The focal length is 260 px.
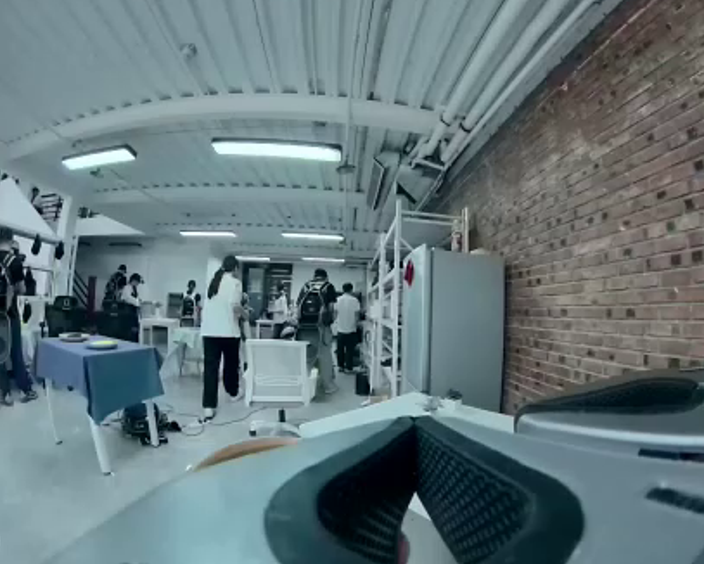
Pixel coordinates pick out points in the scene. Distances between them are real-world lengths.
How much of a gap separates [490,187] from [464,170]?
610mm

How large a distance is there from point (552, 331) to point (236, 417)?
281.1 centimetres

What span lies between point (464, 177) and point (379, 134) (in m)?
1.02

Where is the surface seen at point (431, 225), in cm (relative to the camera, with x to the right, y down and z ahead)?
(65.7, -48.2, 210.4)

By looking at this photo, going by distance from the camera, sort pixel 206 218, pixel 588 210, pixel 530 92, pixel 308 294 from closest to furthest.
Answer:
1. pixel 588 210
2. pixel 530 92
3. pixel 308 294
4. pixel 206 218

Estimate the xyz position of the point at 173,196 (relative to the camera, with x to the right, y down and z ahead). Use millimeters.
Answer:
(-2899, -1353, 3902)

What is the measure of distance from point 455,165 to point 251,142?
1.99 meters

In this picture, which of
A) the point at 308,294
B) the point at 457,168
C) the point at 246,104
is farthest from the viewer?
the point at 308,294

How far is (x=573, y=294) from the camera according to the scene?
37.93 inches

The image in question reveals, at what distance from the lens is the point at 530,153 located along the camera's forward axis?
51.29 inches

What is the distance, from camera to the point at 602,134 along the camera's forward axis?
2.467 feet

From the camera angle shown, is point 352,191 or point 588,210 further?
point 352,191

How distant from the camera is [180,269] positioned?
17.444ft

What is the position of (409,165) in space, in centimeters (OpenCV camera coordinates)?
(56.4, -124.2, 258.6)

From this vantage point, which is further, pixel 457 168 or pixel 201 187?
pixel 201 187

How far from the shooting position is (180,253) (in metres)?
5.35

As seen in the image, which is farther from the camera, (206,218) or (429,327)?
(206,218)

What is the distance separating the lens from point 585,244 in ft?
2.95

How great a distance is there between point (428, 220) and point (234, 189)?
326.8cm

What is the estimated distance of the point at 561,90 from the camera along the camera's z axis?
974mm

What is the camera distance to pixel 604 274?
789 mm

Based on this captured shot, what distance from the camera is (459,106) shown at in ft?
5.01

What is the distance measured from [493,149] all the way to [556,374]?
1720 mm
